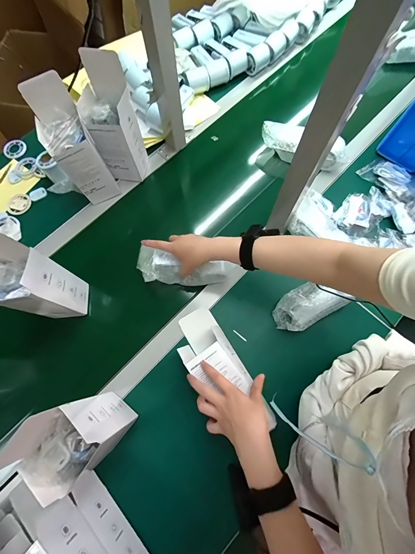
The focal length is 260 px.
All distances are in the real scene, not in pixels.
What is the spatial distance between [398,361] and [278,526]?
288 millimetres

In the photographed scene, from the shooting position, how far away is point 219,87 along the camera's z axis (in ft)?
2.47

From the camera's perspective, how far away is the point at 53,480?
1.071 ft

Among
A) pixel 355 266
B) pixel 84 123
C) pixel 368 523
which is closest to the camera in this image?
pixel 368 523

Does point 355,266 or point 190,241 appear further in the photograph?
point 190,241

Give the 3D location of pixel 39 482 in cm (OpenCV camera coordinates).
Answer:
(-20.1, 24.5, 31.3)

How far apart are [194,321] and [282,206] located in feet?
0.98

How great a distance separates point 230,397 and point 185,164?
2.111 ft

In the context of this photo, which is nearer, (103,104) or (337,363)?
(337,363)

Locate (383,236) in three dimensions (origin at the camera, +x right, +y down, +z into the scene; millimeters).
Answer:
(397, -92, 590)

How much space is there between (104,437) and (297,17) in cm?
109.7

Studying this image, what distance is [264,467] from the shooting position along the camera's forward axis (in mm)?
330

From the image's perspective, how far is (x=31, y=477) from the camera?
31.2 cm

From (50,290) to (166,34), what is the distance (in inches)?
18.51

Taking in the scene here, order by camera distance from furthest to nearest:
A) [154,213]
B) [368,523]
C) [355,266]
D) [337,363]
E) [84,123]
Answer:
1. [154,213]
2. [84,123]
3. [337,363]
4. [355,266]
5. [368,523]

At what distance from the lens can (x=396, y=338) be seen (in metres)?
0.48

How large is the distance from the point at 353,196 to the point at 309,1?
2.058 feet

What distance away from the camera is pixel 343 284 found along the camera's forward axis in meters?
0.36

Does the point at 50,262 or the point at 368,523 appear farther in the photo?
the point at 50,262

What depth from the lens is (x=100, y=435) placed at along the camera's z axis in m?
0.35

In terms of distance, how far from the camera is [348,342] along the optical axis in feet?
1.73

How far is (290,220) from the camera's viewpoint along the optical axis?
0.57 metres

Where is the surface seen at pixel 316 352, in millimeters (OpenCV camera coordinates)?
(229, 159, 552)
